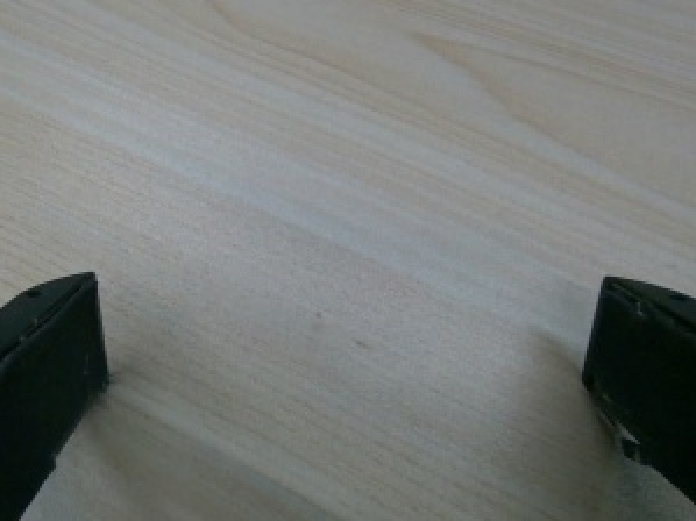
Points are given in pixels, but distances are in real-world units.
Distance between the point at (478, 87) and the point at (331, 208) please Roughly 0.056 m
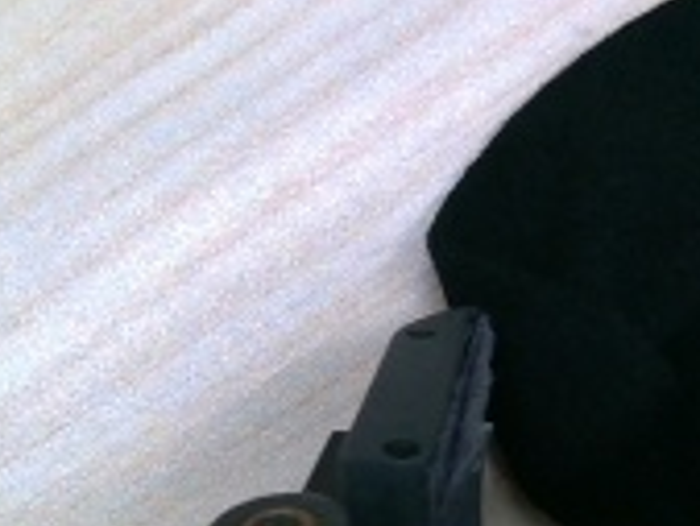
Distance between the point at (142, 43) and the point at (22, 329) please Roughly 0.040 m
